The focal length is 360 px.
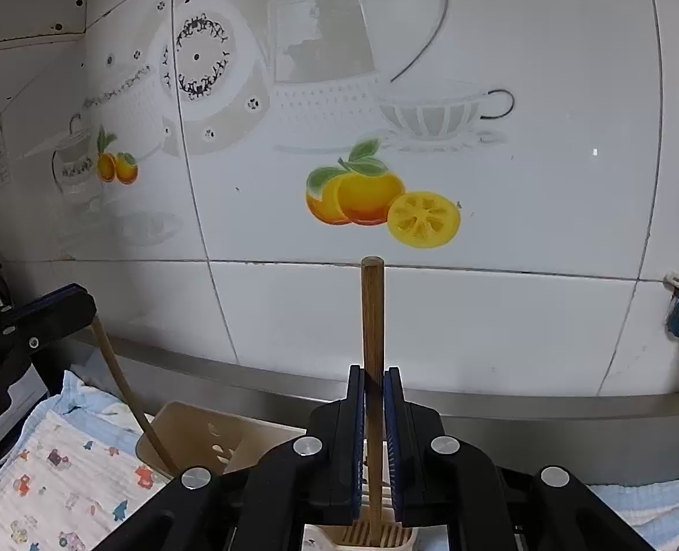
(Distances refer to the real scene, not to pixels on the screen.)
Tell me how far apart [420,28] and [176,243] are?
9.94 inches

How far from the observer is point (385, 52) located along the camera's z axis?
0.178m

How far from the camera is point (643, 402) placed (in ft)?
0.678

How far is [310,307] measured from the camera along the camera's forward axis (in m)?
0.276

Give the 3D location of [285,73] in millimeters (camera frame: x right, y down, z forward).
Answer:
(-36, -128, 200)

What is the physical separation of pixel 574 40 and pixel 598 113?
0.046 metres

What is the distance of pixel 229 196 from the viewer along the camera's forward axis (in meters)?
0.253

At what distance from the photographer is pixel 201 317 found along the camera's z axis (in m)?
0.323

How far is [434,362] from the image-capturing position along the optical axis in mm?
264

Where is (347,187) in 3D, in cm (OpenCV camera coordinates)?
(0.4, -5.6, 22.4)

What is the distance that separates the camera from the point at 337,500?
0.212 ft

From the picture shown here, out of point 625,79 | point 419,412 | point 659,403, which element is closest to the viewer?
point 419,412

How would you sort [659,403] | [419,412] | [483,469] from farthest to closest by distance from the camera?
[659,403] > [419,412] > [483,469]

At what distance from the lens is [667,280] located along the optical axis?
17.2 centimetres

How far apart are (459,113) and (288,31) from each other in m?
0.118

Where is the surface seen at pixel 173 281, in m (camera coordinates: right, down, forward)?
(-0.157, 0.004, 0.313)

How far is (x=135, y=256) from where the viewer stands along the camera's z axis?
1.040ft

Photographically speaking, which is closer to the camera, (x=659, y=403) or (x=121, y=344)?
(x=659, y=403)

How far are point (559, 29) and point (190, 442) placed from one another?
388mm

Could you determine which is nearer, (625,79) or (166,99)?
(625,79)

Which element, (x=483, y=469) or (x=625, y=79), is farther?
(x=625, y=79)

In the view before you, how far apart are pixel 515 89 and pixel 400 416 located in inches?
7.10

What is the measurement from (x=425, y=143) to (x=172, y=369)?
314 millimetres
